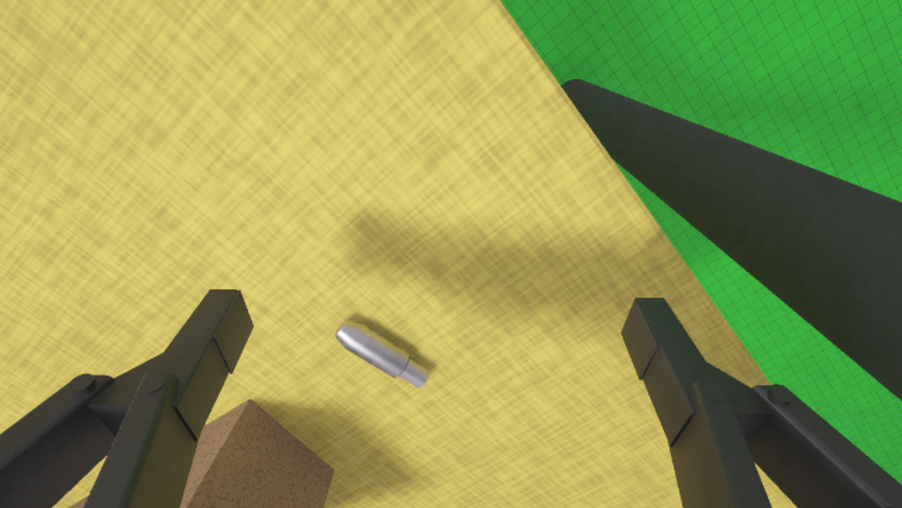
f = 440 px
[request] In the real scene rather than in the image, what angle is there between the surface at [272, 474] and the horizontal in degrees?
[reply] 90
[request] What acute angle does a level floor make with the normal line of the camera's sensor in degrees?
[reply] 63
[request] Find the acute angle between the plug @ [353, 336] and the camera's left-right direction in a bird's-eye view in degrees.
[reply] 39
